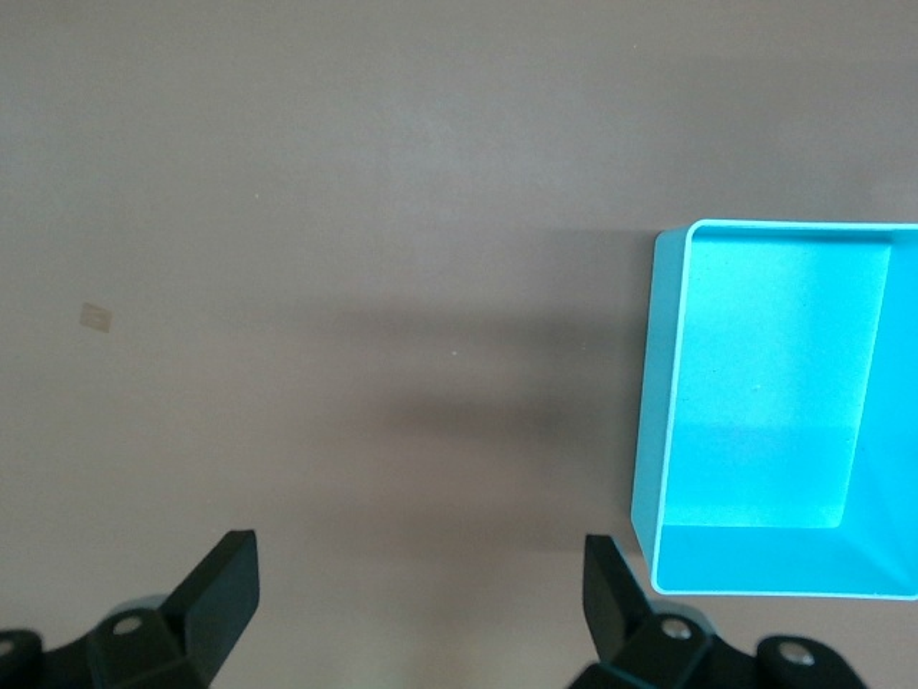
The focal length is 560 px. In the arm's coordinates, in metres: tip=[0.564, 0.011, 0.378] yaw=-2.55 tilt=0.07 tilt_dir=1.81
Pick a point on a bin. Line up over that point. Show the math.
Bin: pixel (649, 431)
Where the gripper would land: (456, 337)
Error right in the image ≈ 0.177 m
Error up in the image ≈ -0.082 m
Image right, in the arm's axes = (cos(yaw), sin(yaw)) = (cos(-2.55), sin(-2.55)) = (-0.830, -0.558)
Image up, in the arm's axes = (-sin(yaw), cos(yaw)) = (0.558, -0.830)
Move = error right · image right + error up · image up = 0.177 · (-0.830, -0.558) + (-0.082) · (0.558, -0.830) = (-0.193, -0.031) m
New position = tip + move = (0.564, 0.011) + (-0.193, -0.031) = (0.371, -0.020) m
Distance to move = √((-0.193)² + (-0.031)²) = 0.195 m
Already lined up (within 0.02 m)? 0.195 ≥ 0.02, so no
